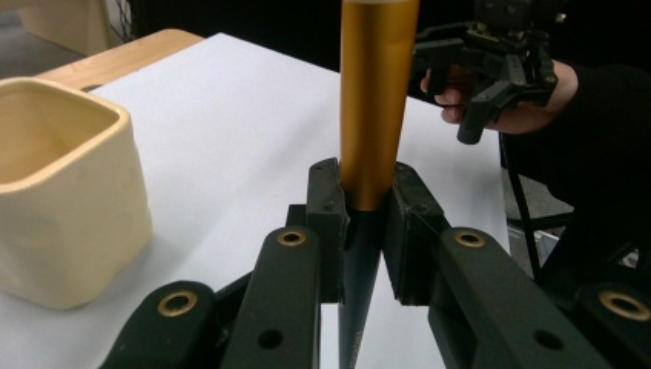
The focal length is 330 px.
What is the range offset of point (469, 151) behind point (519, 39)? 19.3 cm
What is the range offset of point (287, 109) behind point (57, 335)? 23.9 cm
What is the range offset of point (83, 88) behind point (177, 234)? 15.5 cm
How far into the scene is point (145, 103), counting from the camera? 39.3 cm
